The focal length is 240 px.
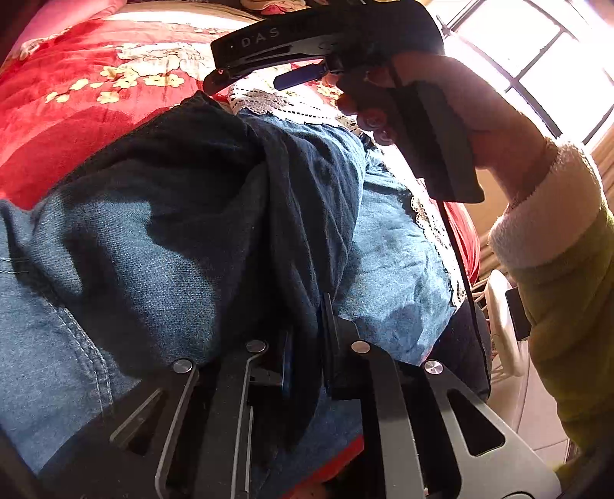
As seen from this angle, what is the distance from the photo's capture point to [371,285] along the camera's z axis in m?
0.148

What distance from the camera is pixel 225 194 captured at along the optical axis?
9.8cm

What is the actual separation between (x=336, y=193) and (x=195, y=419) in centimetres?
12.8

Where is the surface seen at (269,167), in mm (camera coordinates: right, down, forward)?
(-17, -36, 104)

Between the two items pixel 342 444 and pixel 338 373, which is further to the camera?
pixel 342 444

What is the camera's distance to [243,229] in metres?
0.088

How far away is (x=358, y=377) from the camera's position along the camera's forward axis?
67 millimetres

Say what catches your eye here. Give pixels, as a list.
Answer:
- bright window (537, 50)
- white rack (503, 326)

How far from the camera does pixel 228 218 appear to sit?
3.41 inches

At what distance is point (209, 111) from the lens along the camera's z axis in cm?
9.0

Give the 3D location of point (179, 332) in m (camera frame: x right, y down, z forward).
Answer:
(-0.043, 0.029, 0.068)

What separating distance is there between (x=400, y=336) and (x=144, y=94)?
11.13 inches

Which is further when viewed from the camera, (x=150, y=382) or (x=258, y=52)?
(x=258, y=52)

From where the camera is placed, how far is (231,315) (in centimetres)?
8.4

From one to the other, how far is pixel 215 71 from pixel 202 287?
151 mm

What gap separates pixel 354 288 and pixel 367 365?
72 millimetres

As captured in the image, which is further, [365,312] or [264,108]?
[264,108]

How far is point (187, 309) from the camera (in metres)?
0.069
